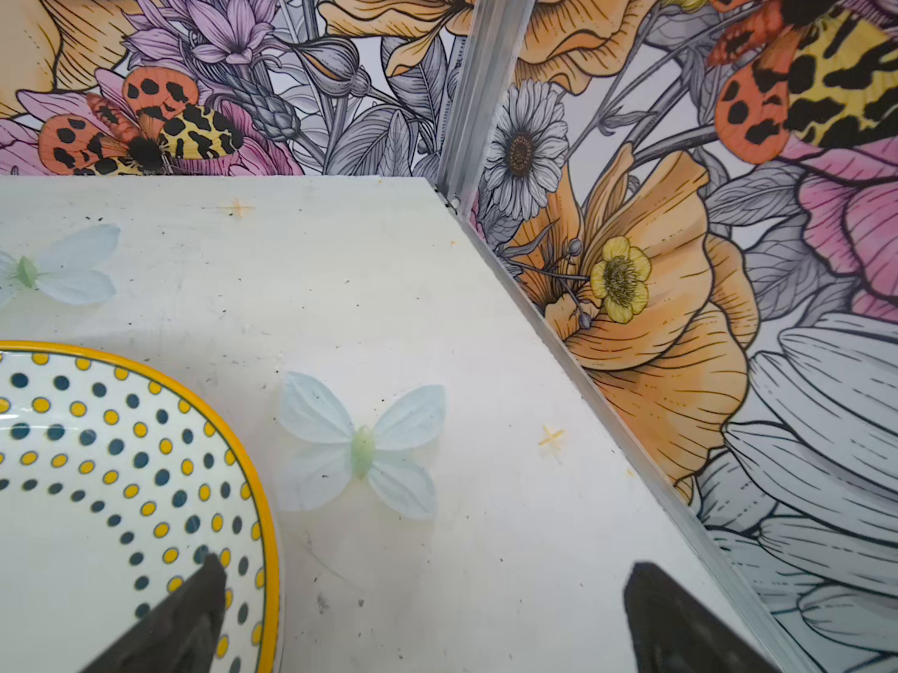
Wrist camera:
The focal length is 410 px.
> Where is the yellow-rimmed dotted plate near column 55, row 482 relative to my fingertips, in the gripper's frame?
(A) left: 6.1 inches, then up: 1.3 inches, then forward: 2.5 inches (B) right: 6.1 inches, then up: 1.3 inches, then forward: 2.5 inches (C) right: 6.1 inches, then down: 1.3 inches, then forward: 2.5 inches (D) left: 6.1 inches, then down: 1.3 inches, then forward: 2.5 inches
D
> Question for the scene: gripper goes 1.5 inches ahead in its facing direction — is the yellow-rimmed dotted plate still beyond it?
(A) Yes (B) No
A
